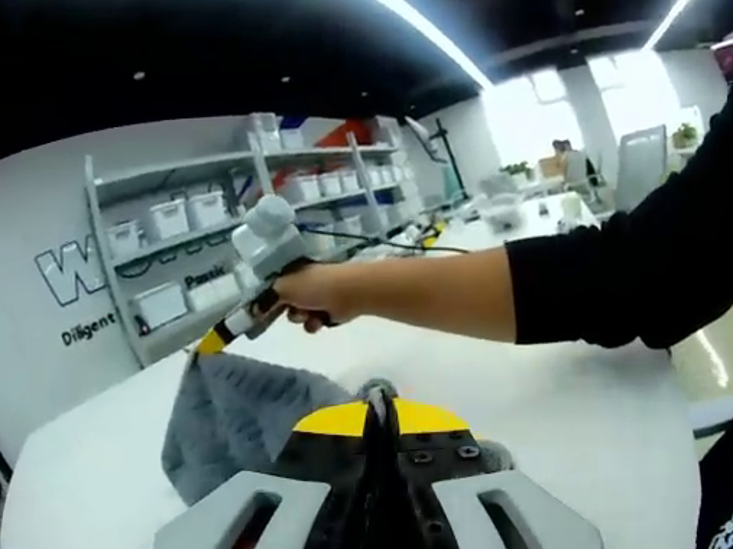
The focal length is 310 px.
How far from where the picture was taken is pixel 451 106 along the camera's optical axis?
533.7 cm

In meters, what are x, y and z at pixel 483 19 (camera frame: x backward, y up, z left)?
(-2.659, 3.220, -1.466)

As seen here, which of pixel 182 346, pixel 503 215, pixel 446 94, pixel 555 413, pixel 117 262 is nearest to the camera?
pixel 555 413

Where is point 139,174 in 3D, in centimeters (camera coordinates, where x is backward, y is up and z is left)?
(-164.9, 69.4, 161.6)

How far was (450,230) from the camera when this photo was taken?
146.9 cm

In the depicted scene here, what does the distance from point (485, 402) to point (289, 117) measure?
4.28 m

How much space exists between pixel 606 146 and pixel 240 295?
241.33 inches

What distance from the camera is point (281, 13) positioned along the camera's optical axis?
5.741 feet

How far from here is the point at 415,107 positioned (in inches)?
205.34

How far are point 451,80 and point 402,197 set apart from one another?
226.4cm

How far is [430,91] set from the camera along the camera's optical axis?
459.3 centimetres

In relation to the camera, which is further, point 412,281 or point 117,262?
point 117,262

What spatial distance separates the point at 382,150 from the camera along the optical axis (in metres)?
4.36

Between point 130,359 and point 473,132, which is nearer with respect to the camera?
point 130,359

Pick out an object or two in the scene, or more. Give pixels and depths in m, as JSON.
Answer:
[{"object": "table", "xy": [586, 418], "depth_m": 0.193}]

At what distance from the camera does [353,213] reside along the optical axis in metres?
4.28

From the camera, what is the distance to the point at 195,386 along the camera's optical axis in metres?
0.28

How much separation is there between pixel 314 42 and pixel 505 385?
10.621 feet
